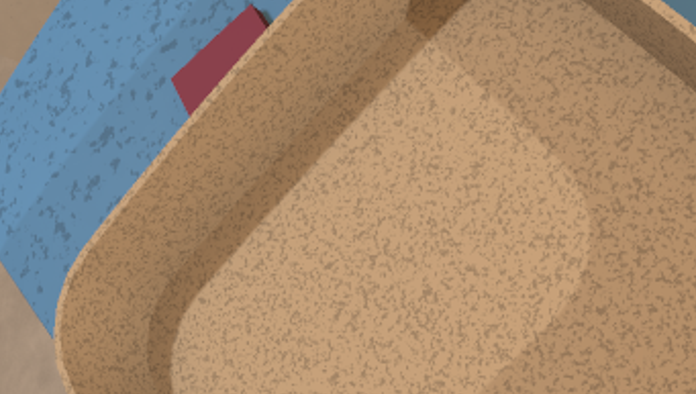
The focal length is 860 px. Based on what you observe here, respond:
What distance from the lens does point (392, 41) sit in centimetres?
41.8

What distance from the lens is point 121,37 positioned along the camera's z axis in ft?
1.725

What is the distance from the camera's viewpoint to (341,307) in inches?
15.45

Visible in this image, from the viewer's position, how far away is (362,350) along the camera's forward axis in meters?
0.382

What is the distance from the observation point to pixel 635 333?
1.062ft

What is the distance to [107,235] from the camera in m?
0.396

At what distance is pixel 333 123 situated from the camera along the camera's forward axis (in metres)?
0.422
